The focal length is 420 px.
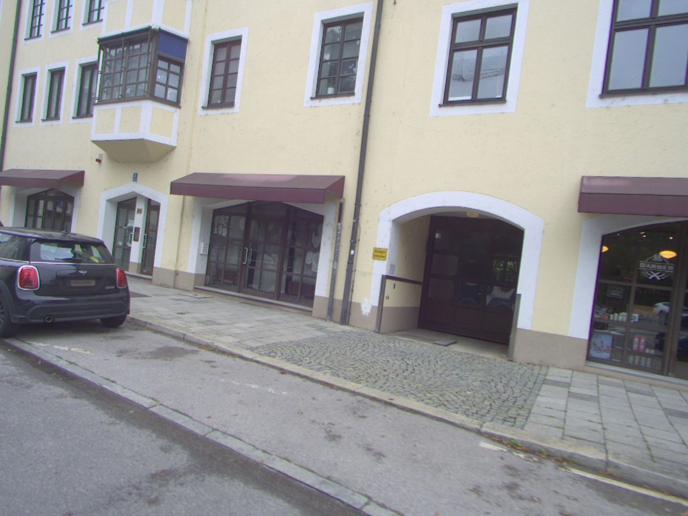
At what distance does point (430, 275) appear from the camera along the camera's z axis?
11.8 metres

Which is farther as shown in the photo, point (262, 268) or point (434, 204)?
point (262, 268)

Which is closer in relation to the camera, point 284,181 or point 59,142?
point 284,181

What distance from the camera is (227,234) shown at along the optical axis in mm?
12047

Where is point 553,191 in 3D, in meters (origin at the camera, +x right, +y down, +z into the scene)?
(3.78, -1.16, 7.88)

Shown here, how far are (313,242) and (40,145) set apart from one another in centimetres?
1234

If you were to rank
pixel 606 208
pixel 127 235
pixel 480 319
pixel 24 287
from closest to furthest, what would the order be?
pixel 24 287 < pixel 606 208 < pixel 480 319 < pixel 127 235

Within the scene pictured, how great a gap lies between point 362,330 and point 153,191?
25.9 ft

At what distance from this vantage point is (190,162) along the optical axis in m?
12.1

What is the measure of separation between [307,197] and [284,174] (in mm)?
1603

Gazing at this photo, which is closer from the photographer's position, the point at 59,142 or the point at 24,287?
the point at 24,287

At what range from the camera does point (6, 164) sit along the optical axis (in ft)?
54.8

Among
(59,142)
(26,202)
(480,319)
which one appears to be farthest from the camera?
(26,202)

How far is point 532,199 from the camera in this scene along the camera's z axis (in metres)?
8.02

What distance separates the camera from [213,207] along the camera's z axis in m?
12.0

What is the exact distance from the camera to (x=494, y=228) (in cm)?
1111

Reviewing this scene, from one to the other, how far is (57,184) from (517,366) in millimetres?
14516

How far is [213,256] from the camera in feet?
40.4

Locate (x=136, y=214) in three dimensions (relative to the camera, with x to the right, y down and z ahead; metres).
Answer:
(-6.67, -1.34, 13.37)

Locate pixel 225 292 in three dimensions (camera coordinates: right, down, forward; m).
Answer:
(-3.22, 0.89, 11.34)

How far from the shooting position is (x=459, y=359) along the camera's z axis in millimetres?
7543

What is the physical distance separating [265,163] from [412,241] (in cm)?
420

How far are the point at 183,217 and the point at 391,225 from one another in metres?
6.37
